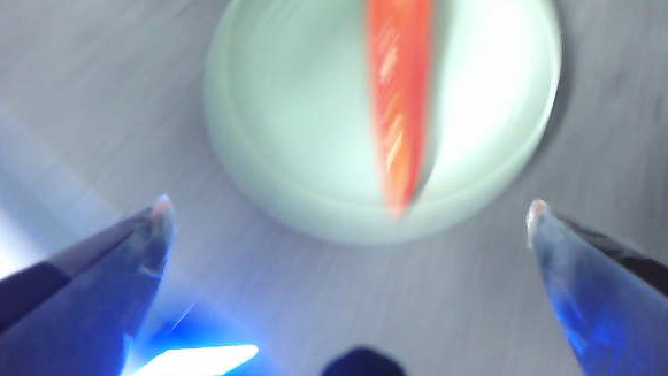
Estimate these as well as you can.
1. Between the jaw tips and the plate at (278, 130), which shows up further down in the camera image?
The jaw tips.
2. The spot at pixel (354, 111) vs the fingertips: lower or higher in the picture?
Higher.
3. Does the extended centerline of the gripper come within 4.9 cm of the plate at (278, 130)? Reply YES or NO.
NO.
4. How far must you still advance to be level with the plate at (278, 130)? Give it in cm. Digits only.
17.7
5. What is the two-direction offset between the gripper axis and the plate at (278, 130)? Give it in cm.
left: 4.6, then down: 5.1
